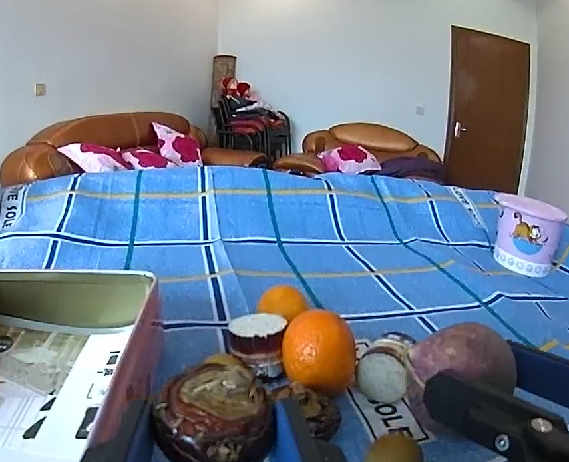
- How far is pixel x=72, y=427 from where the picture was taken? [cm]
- Looking through the camera, pixel x=72, y=427 is about 16.0 centimeters away.
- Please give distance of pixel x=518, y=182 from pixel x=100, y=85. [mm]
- Pixel x=518, y=182 and pixel x=100, y=85 are 4155 millimeters apart.
